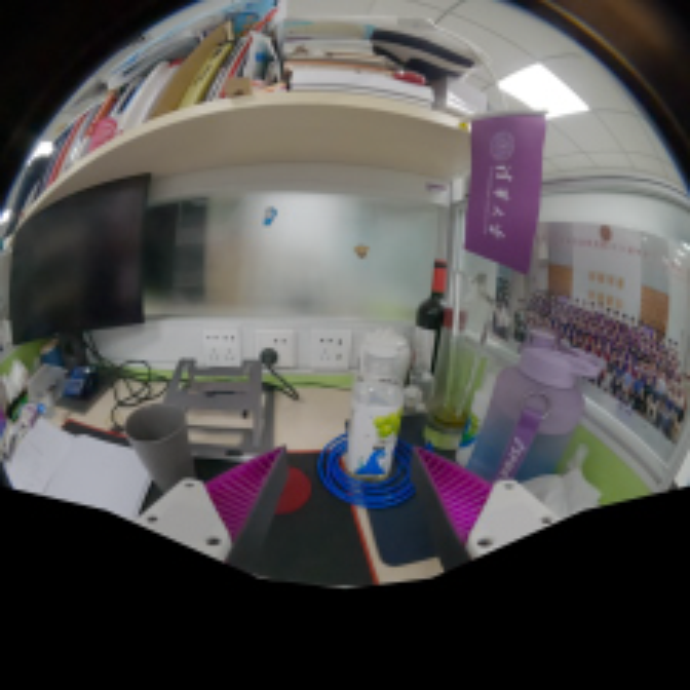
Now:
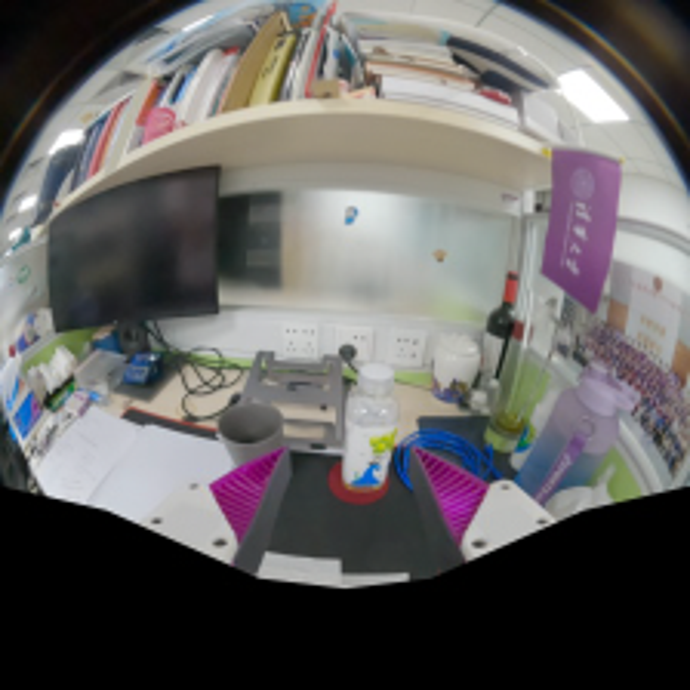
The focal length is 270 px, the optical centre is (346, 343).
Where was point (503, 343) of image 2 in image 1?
[435, 335]
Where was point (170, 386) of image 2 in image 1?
[103, 399]
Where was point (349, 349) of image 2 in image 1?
[270, 353]
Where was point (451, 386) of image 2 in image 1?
hidden
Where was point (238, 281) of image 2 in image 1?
[164, 291]
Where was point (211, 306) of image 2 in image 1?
[137, 315]
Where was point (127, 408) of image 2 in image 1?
[66, 419]
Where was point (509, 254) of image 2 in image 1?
[438, 244]
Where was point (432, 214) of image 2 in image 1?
[353, 209]
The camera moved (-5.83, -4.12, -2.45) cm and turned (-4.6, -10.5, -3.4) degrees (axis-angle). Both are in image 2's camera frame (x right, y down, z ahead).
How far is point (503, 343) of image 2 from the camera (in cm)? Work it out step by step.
In image 1: (435, 335)
Lens distortion: too large to triangulate
Depth by eye ≈ 48.9 cm
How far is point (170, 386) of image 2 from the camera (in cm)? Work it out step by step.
In image 1: (103, 399)
Lens distortion: too large to triangulate
Depth by eye ≈ 53.5 cm
